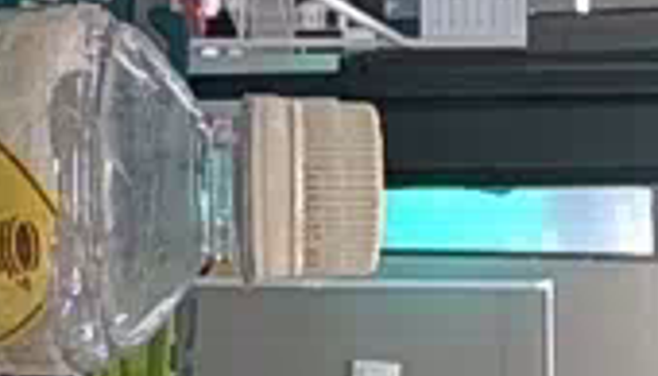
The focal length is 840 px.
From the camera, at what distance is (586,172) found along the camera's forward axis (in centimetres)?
166.7

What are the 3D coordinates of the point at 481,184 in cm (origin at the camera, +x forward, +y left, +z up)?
(169.7, -29.3, 0.7)

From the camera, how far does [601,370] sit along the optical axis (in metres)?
2.225

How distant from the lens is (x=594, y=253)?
2.327 meters

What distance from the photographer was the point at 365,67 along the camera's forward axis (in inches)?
62.27

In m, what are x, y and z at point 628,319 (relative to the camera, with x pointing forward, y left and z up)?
(2.238, -0.753, -0.335)

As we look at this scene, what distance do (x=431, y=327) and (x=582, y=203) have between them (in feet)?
1.711

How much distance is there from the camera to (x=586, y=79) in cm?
155.9

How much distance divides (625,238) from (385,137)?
0.978m

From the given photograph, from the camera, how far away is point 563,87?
5.138 ft

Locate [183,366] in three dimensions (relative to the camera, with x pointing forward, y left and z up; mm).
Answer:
(2152, 380, -462)

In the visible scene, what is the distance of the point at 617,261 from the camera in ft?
7.436

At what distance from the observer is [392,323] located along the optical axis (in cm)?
230.4

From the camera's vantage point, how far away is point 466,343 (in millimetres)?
2281

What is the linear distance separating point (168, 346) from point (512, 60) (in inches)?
40.71

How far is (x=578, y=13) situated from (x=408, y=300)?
0.926 meters
